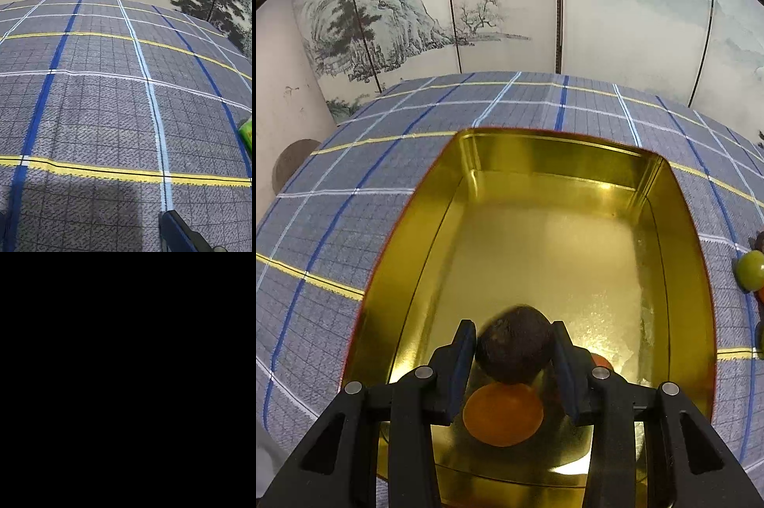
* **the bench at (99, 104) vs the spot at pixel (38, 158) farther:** bench at (99, 104)
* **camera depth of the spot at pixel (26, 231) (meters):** 0.086
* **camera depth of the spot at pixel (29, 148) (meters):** 0.122
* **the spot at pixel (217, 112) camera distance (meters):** 0.200
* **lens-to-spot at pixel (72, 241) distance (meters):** 0.090
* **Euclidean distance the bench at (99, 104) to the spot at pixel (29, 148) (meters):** 0.071
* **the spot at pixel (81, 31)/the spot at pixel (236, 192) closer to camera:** spot at pixel (236, 192)
